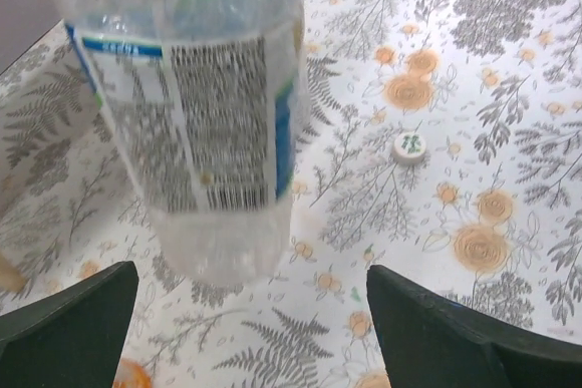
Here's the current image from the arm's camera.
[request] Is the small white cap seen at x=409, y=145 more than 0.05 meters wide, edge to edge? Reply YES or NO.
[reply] NO
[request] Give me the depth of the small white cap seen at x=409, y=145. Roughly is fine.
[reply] 36 centimeters
